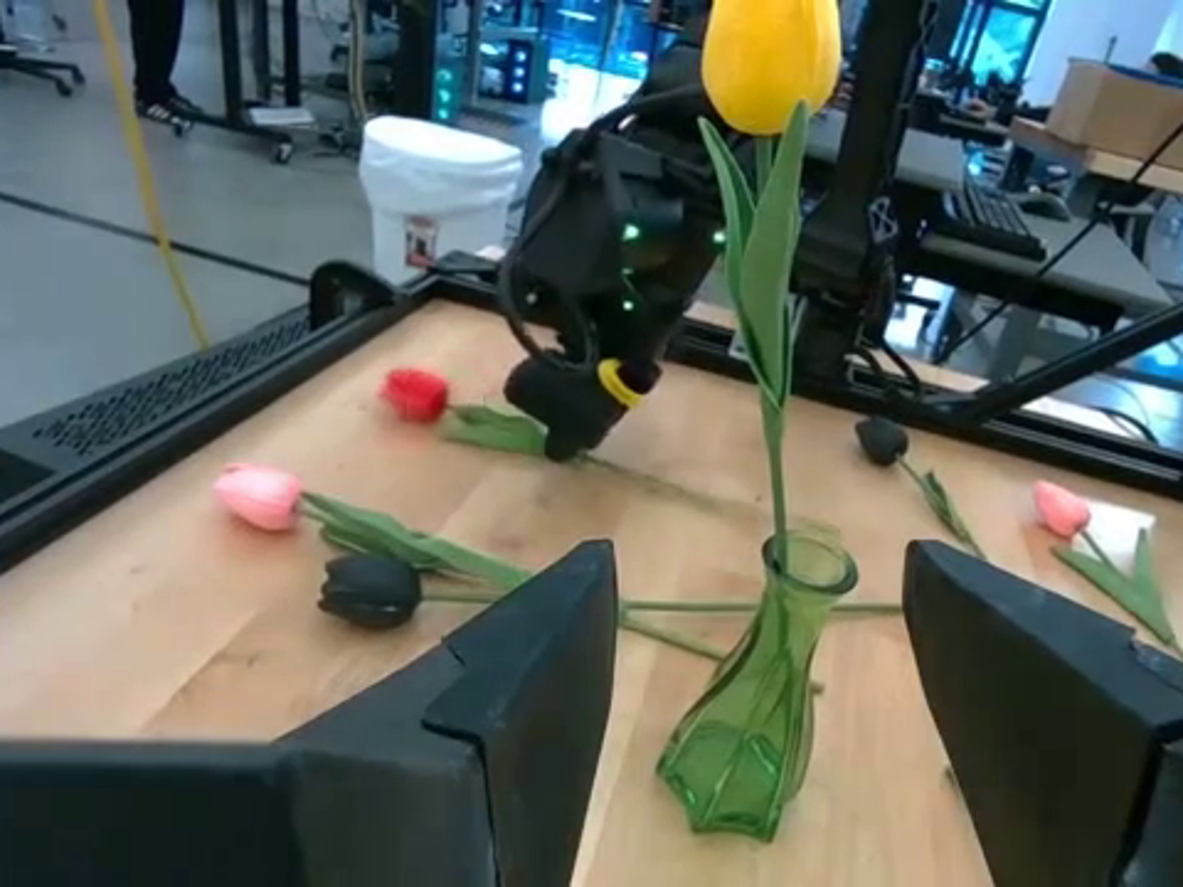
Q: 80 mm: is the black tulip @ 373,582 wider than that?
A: Nope.
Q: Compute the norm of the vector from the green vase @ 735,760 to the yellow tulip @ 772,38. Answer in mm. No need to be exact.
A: ~268 mm.
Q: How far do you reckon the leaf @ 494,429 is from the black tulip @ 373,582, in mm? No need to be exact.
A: ~207 mm.
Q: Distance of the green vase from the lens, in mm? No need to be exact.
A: ~330 mm.
